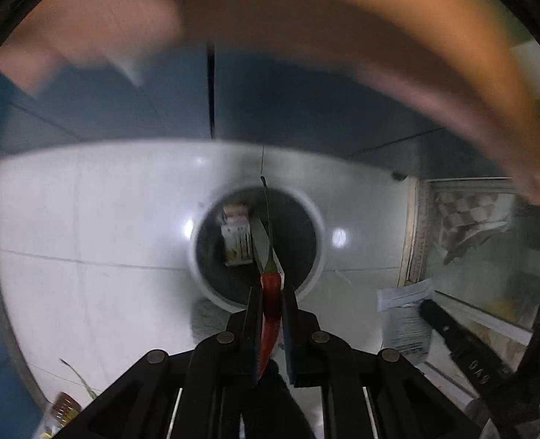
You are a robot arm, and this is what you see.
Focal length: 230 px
Q: distance from camera to the round white-rimmed bin at (316, 237)? Measure in centimeters.
A: ~44.3 cm
Q: From the camera, how far is the glossy red chili at (270, 304)? Measure in centimeters.
A: ~11.8 cm
Q: Compute the norm of the vector from the glossy red chili at (270, 304) to the round white-rimmed bin at (316, 237). Measure in centimeters.
A: ~33.9 cm
Q: pixel (199, 91) vs pixel (80, 279), which is further away
A: pixel (80, 279)
Q: Is pixel (124, 182) nearer the camera than pixel (370, 126) is?
A: nope
Q: From this vantage point, how far off is pixel (143, 310)? Measure in centimeters.
A: ~60.8 cm
Q: Find the depth of pixel (346, 154). Measure in centimeters.
A: ~55.7 cm
Q: Camera distance of pixel (89, 269)? Measure in centimeters.
A: ~55.7 cm
